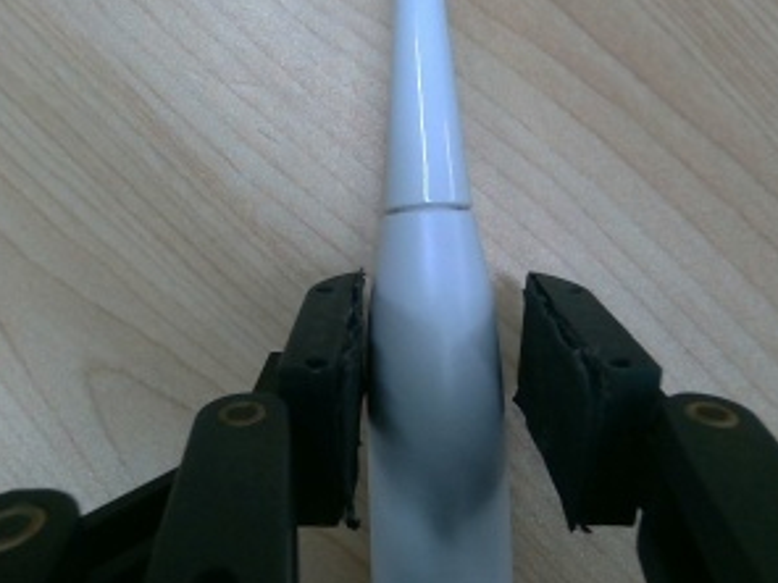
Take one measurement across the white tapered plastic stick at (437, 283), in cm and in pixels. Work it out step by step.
Physical size ≈ 1.7 cm
Opposite edges: (377, 285), (487, 282)
Apparent size = √((487 − 377)² + (285 − 282)²) = 110 px
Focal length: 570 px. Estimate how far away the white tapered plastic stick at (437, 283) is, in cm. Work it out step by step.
Distance = focal length × physical size / apparent size = 570 × 1.7 / 110 = 8.8 cm
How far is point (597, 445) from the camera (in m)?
0.070
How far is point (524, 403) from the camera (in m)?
0.092
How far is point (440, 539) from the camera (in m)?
0.083
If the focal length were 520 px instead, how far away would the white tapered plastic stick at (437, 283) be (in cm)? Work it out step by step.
Distance = focal length × physical size / apparent size = 520 × 1.7 / 110 = 8.0 cm
